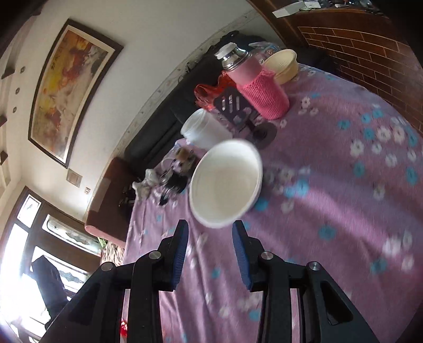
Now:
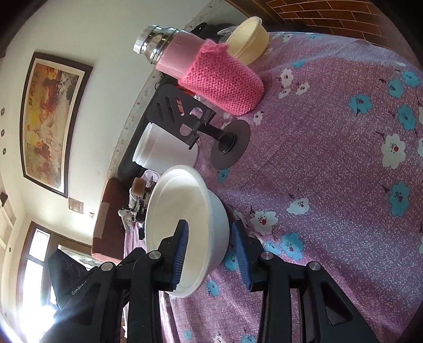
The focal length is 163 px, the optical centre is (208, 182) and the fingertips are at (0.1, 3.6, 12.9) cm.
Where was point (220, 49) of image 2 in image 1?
[272, 76]
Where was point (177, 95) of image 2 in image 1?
[237, 96]
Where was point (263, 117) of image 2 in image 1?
[286, 124]
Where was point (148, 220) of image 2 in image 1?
[194, 178]
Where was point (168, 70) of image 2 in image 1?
[235, 78]
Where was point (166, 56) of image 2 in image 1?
[239, 70]
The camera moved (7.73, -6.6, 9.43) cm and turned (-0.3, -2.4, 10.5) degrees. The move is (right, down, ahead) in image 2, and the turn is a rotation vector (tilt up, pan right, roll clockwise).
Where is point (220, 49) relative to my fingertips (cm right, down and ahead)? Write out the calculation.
Match in image 1: (272, 76)
Lens distortion: too large to triangulate
Depth by eye ≈ 14.4 cm
Right of the camera ≈ 1.4 cm
Down from the camera ≈ -15.7 cm
Offset = (right, down, depth) − fingertips = (1.4, -15.7, 14.4) − (0.1, 3.6, 12.9) = (1.3, -19.3, 1.5) cm
Is that point where the fingertips would close? no
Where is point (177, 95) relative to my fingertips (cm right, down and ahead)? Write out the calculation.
Match in image 1: (237, 96)
Lens distortion: too large to triangulate
Depth by eye ≈ 18.7 cm
Right of the camera ≈ -4.0 cm
Down from the camera ≈ -11.3 cm
Offset = (right, down, depth) − fingertips = (-4.0, -11.3, 18.7) − (0.1, 3.6, 12.9) = (-4.1, -14.9, 5.8) cm
Is that point where the fingertips would close? no
